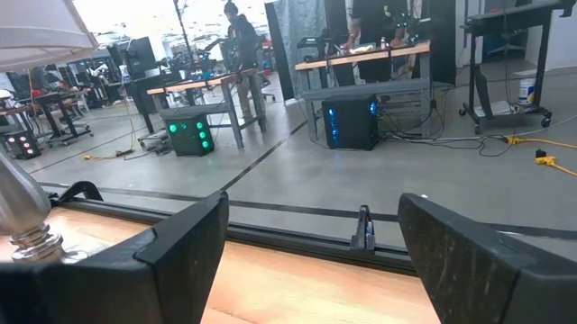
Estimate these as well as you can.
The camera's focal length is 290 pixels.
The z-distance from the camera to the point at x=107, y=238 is 46.8 cm.
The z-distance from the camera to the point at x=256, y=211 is 218.1 cm.
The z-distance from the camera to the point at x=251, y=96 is 428.4 cm.
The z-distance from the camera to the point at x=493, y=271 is 6.4 cm.
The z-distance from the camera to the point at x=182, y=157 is 366.0 cm.
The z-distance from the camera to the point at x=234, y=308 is 30.0 cm.
